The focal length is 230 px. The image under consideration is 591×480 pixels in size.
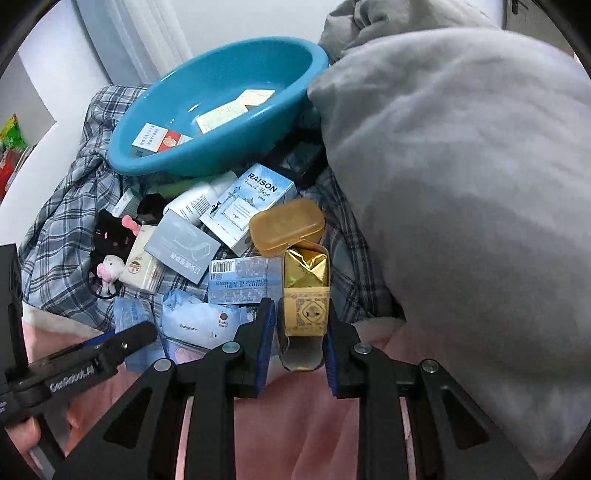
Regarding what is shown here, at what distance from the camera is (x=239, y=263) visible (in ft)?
0.618

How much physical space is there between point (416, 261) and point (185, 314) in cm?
17.1

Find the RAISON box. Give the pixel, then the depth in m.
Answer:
(251,207), 0.207 m

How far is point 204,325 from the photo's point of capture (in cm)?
16.3

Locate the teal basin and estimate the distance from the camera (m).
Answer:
[222,111], 0.220 m

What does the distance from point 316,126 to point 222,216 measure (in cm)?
15.8

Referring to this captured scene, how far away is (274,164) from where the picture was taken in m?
0.231

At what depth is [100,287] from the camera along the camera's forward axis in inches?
8.44

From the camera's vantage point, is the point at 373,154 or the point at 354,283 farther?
the point at 354,283

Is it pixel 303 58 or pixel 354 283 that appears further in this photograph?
pixel 303 58

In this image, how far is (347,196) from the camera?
0.153 meters

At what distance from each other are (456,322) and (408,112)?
8.7cm

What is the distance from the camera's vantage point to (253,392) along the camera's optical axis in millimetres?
65

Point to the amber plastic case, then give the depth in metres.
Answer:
(286, 225), 0.185 metres

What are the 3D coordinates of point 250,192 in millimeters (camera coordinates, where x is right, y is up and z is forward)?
(-43, 53, 215)

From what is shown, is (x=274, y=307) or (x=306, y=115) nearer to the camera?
(x=274, y=307)

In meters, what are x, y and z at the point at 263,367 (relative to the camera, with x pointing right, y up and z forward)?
(-0.011, -0.045, 0.075)

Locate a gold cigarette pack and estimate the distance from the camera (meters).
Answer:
(306, 292), 0.086 meters

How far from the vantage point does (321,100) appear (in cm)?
15.4

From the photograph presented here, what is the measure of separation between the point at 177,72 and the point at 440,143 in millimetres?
473

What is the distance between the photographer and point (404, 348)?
118mm
